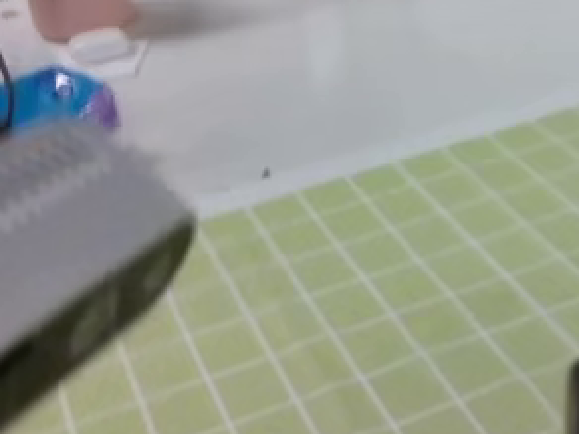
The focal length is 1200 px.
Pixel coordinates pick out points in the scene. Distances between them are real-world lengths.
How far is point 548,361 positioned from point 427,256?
13.8cm

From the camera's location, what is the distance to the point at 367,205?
86.0 centimetres

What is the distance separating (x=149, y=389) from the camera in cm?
70.6

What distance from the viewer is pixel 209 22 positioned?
4.140 ft

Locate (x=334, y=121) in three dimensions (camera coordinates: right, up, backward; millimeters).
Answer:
(37, 80, -1010)

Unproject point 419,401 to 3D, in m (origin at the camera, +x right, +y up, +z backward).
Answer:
(0.071, -0.101, -0.660)

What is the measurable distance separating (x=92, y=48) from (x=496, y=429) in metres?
0.69

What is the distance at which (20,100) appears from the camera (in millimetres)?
1001

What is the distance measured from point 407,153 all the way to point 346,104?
0.431 ft

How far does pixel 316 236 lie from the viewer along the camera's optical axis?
0.83 meters

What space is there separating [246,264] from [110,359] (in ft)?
0.39

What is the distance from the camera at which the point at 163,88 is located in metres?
1.12

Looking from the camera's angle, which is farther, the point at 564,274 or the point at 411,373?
the point at 564,274

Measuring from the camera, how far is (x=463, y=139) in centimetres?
93.0

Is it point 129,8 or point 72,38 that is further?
point 129,8

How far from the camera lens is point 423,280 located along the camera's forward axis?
76.3 cm

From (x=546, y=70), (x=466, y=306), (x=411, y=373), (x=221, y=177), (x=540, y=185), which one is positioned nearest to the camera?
(x=411, y=373)

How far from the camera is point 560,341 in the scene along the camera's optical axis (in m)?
0.69

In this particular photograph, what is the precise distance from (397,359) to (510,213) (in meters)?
0.17

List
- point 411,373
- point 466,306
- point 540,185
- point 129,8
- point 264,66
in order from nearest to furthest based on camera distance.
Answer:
point 411,373 < point 466,306 < point 540,185 < point 264,66 < point 129,8

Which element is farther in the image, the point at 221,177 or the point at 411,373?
the point at 221,177

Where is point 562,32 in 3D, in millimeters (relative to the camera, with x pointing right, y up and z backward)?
(256, 174, -1115)

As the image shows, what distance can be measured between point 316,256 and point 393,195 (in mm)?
93
